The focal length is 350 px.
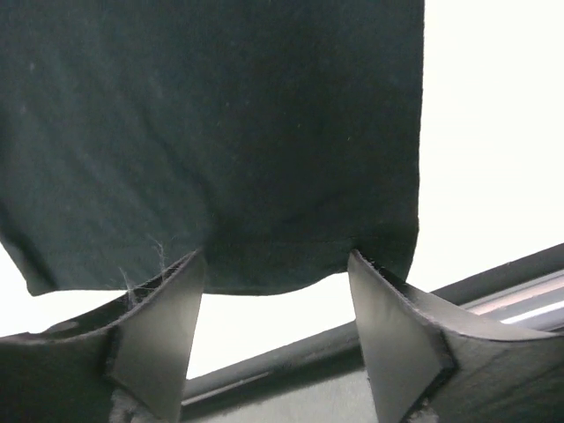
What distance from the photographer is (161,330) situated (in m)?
0.094

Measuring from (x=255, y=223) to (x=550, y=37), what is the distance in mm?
126

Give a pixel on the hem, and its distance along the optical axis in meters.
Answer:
(264,270), 0.156 meters

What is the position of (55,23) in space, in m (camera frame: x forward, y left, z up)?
(0.137, 0.090, 0.076)

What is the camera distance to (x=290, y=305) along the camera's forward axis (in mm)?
165

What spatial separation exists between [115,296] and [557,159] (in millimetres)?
207

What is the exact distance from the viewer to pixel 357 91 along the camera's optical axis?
0.420 feet

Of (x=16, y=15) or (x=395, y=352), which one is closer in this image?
(x=395, y=352)

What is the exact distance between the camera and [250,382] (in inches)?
7.22

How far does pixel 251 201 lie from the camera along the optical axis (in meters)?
0.146

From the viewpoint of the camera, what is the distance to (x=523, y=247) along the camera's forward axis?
0.463 ft

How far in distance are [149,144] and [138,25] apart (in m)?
0.046

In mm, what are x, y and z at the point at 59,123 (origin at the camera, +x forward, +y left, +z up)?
(150, 97, 39)

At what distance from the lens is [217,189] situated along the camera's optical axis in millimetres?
147

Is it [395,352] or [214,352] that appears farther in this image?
[214,352]

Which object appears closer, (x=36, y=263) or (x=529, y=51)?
(x=529, y=51)

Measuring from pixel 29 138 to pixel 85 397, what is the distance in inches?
5.51

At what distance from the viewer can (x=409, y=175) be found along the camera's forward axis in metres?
0.136
